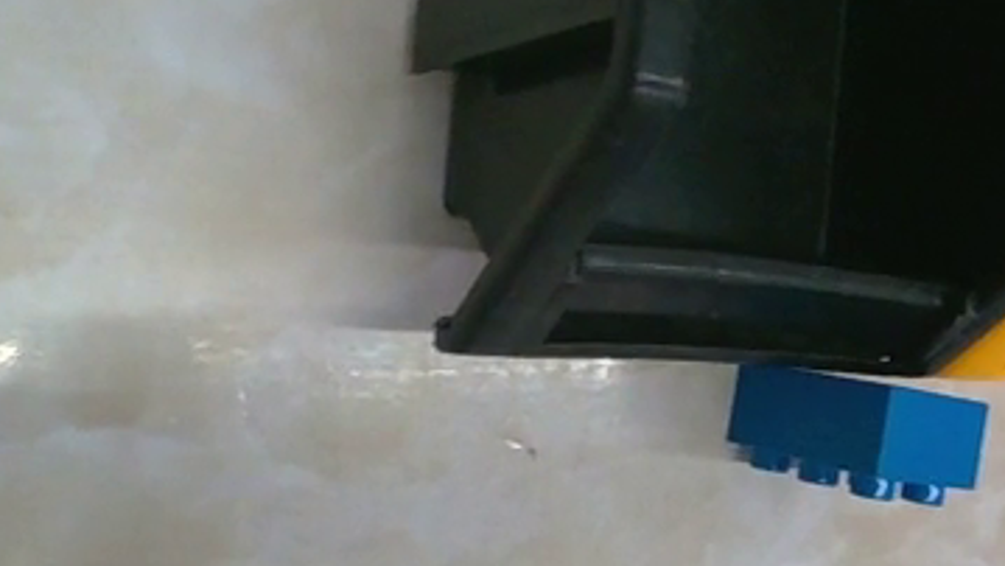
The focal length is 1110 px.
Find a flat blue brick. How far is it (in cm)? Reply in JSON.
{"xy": [860, 430], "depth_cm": 22.6}
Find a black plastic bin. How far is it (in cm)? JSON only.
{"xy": [681, 278], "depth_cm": 19.3}
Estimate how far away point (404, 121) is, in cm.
20.8
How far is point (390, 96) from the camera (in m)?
0.206
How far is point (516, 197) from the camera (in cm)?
18.2
